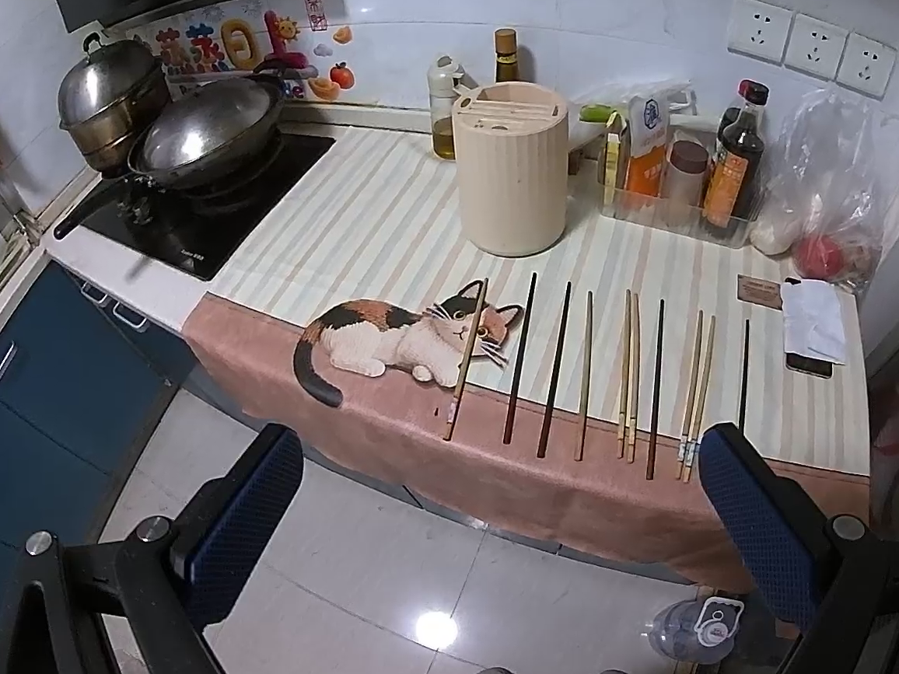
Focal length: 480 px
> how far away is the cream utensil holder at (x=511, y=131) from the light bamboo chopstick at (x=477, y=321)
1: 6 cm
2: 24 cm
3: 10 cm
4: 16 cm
2
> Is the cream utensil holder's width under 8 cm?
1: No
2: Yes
1
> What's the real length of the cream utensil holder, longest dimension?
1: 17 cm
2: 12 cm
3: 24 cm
3
